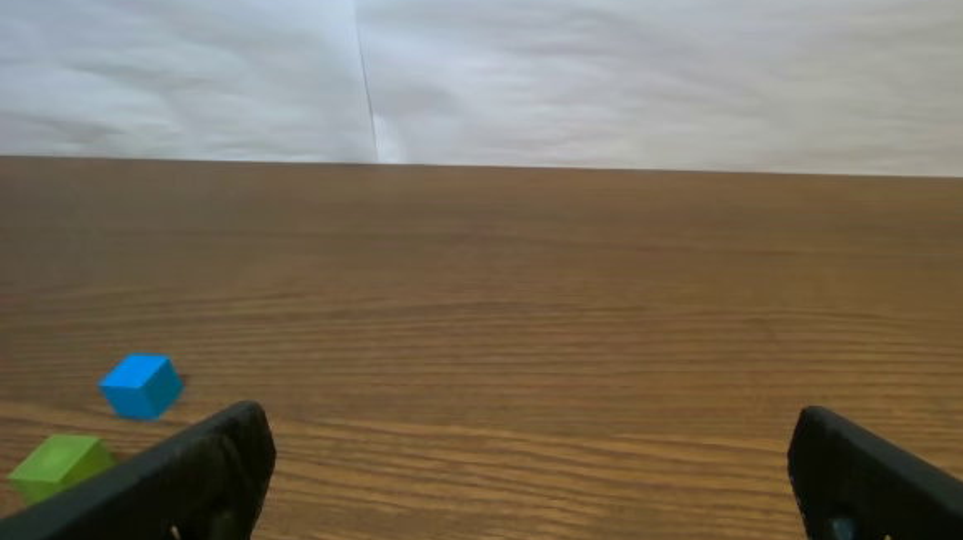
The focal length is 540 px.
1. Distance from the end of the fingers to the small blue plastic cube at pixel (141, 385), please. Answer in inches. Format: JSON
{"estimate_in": 12.2}
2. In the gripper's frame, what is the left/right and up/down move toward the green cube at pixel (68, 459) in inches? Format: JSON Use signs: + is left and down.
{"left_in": 8.9, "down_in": 5.3}
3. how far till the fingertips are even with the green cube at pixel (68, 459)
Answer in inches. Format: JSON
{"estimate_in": 4.3}
